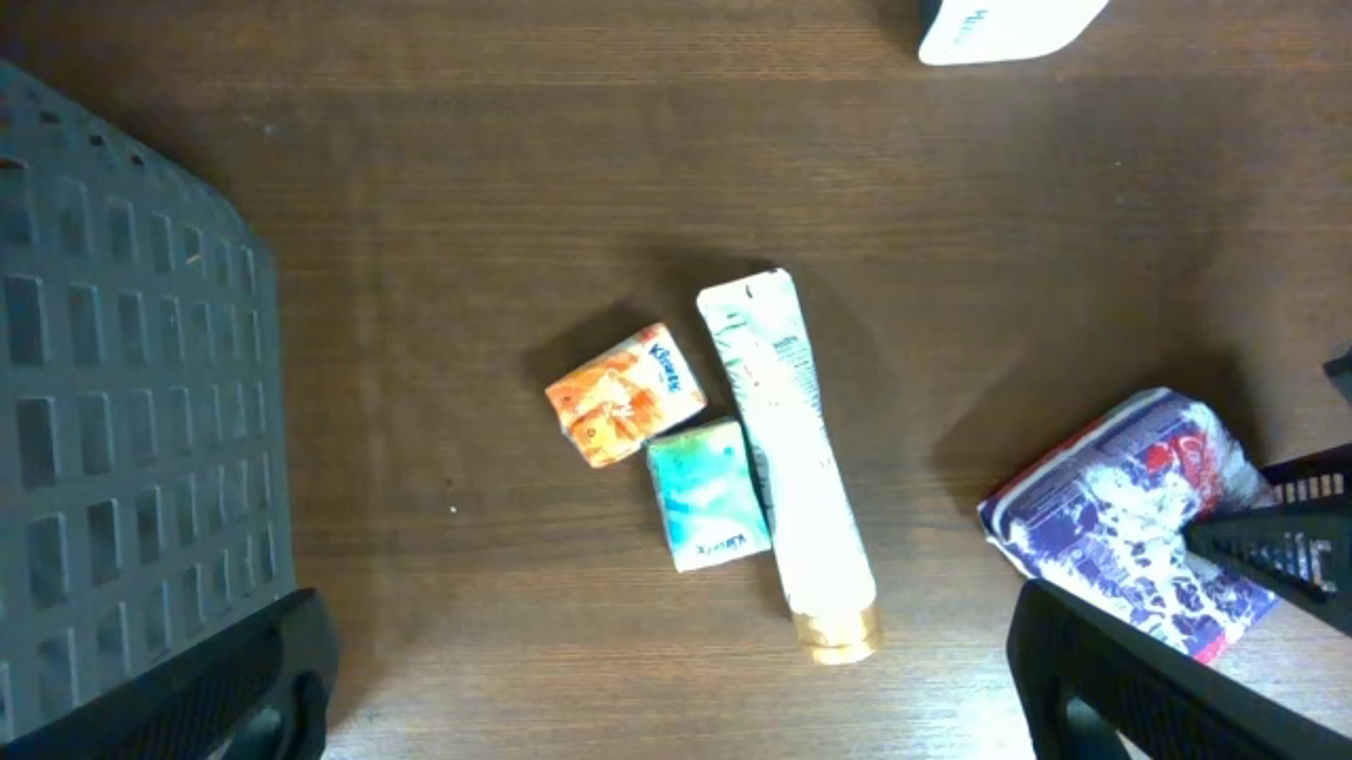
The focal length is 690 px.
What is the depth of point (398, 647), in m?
0.396
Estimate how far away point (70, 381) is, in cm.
22.1
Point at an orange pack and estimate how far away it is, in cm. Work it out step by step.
Pixel: (630, 393)
Edges: (565, 434), (685, 363)
Size in the image = √((685 − 565)² + (434 − 363)²) = 139 px
Real size ≈ 7.6 cm
Depth = focal length × real size / size in the image = 690 × 7.6 / 139 = 37.7 cm
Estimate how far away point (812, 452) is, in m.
0.350
